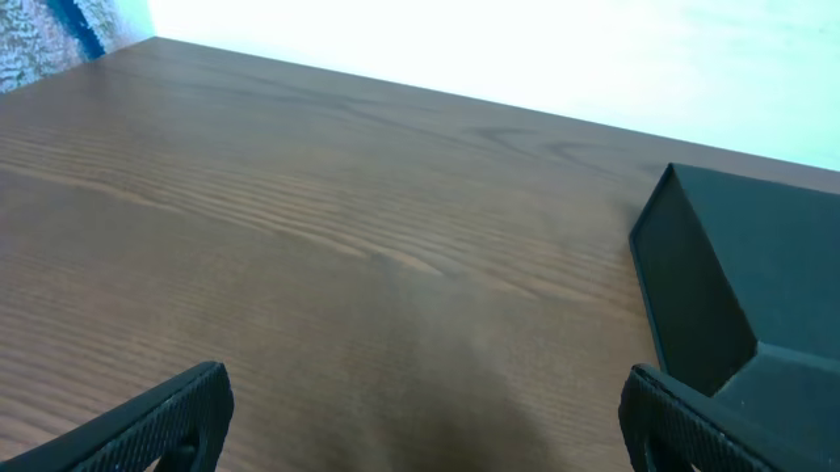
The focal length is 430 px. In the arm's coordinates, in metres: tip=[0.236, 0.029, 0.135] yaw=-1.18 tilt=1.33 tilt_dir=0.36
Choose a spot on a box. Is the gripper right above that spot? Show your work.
Box: pixel (755, 282)
Where the gripper would land: below the image
Offset right in the image: about 0.195 m
Offset up in the image: about 0.113 m
Image right, in the arm's axes = (cos(yaw), sin(yaw)) = (cos(-1.18), sin(-1.18)) = (0.381, -0.925)
Image up, in the arm's axes = (-sin(yaw), cos(yaw)) = (0.925, 0.381)
Move = offset right * image right + offset up * image up = 0.195 * (0.381, -0.925) + 0.113 * (0.925, 0.381) = (0.179, -0.137) m
Target = tip + move = (0.236, 0.029) + (0.179, -0.137) = (0.415, -0.108) m
Distance to move = sqrt(0.179^2 + (-0.137)^2) = 0.225 m
Lined up (within 0.02 m)? 0.225 >= 0.02, so no
